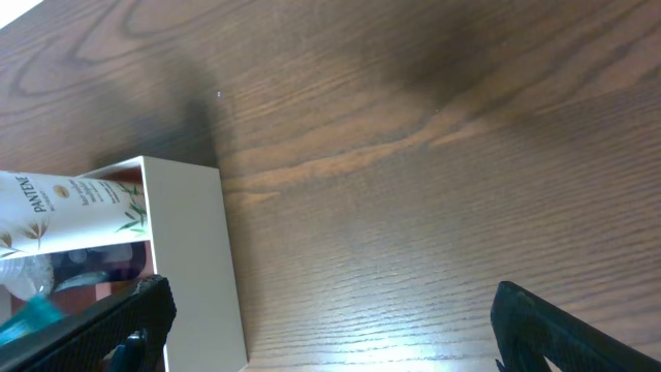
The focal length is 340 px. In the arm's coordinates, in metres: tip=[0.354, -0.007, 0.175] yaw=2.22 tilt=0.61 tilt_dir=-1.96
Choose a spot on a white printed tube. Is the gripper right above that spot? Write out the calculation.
White printed tube: at (65, 213)
Spot straight below the gripper: (405, 248)
Error right in the image ≈ -0.198 m
Error up in the image ≈ 0.026 m
Image right, in the arm's axes = (cos(yaw), sin(yaw)) = (cos(2.22), sin(2.22)) = (-0.605, 0.797)
Image up, in the arm's axes = (-sin(yaw), cos(yaw)) = (-0.797, -0.605)
Move = error right × image right + error up × image up = -0.198 × (-0.605, 0.797) + 0.026 × (-0.797, -0.605) = (0.099, -0.174) m
Goal = tip + move = (0.354, -0.007) + (0.099, -0.174) = (0.453, -0.181) m
Distance to move = √(0.099² + (-0.174)²) = 0.200 m
Lined up (within 0.02 m)? 0.200 ≥ 0.02, so no
